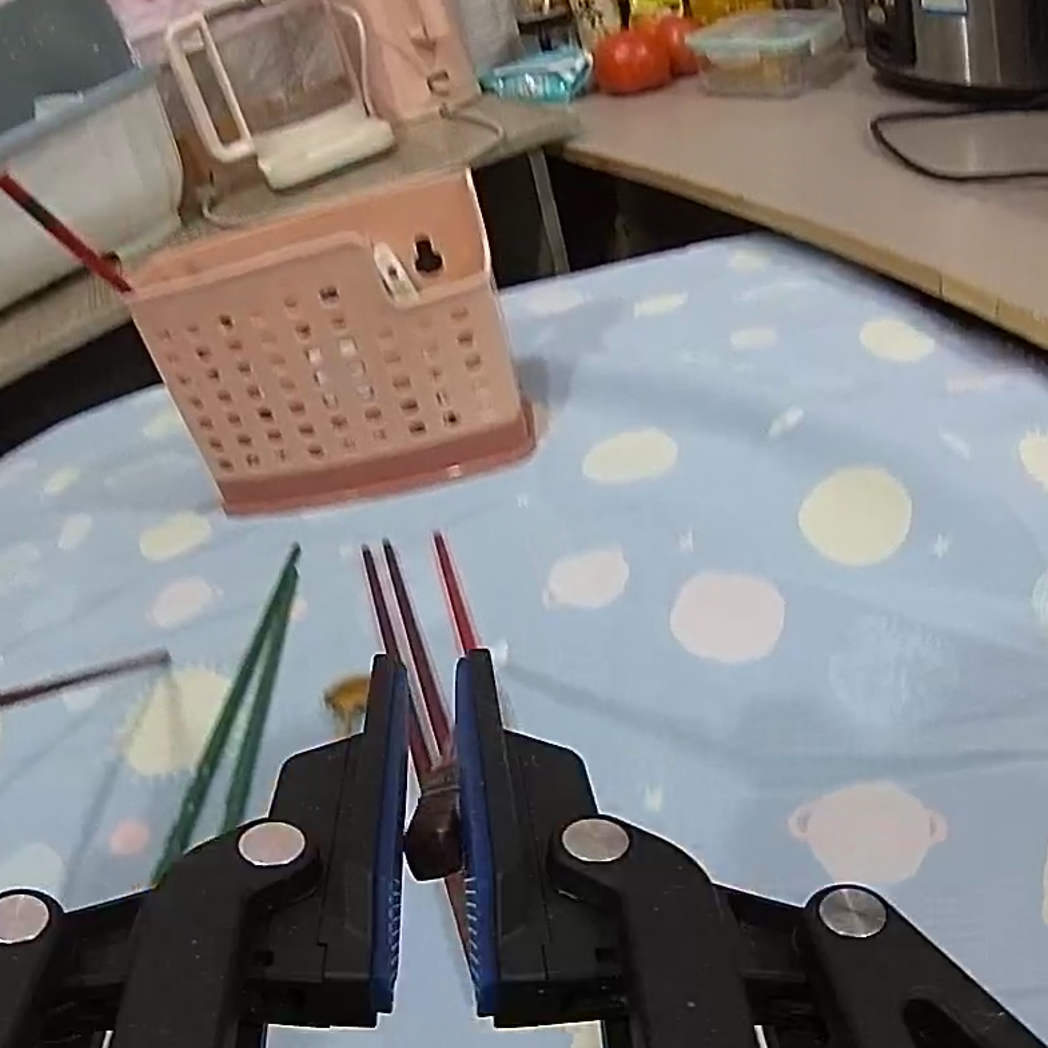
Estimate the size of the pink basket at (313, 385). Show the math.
Actual size ≈ 15.9 cm
Edge pixels: (292, 214), (369, 495)
Apparent size = sqrt((369 - 292)^2 + (495 - 214)^2) = 291 px
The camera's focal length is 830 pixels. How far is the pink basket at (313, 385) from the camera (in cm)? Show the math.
Depth = focal length * actual size / apparent size = 830 * 15.9 / 291 = 45.4 cm
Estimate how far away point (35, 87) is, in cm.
82.7
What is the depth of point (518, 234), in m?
0.92
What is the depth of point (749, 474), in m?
0.38
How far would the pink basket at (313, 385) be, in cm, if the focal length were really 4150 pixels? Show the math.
Depth = focal length * actual size / apparent size = 4150 * 15.9 / 291 = 226.8 cm
